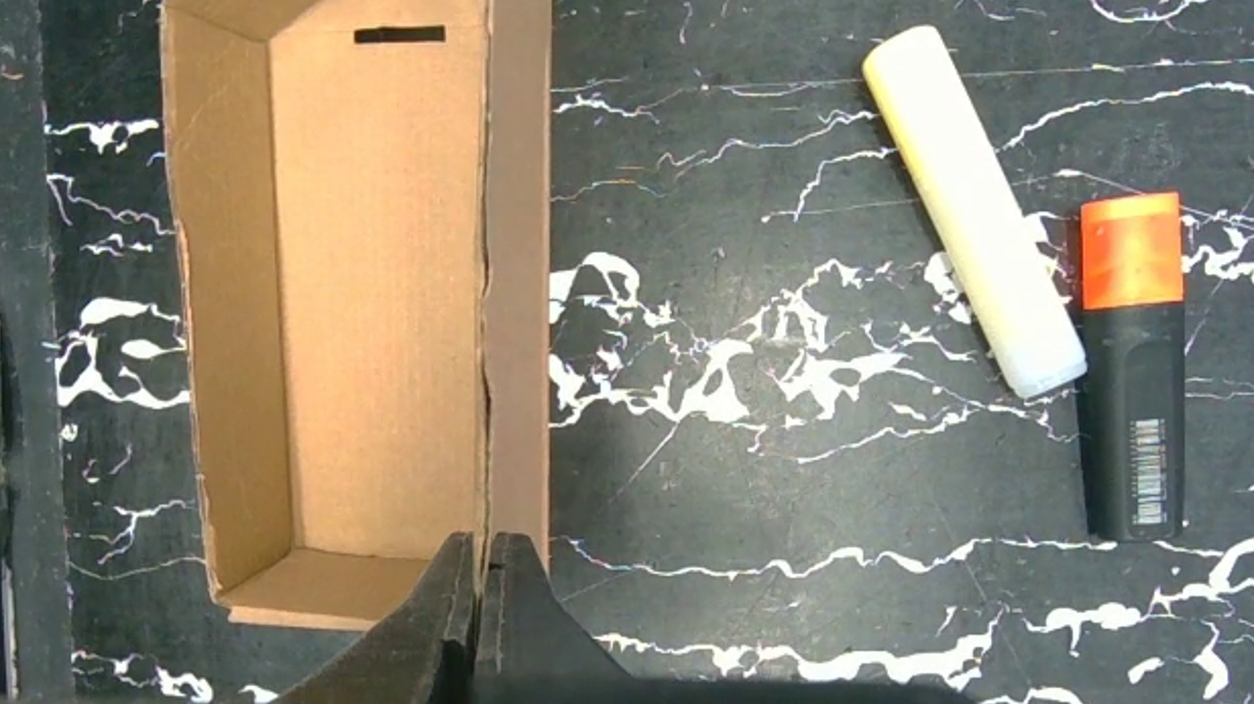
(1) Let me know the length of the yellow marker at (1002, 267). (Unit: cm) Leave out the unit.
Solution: 12
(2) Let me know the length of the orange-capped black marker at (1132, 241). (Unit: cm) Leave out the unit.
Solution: 10
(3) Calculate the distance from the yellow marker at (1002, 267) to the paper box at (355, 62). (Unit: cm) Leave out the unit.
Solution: 21
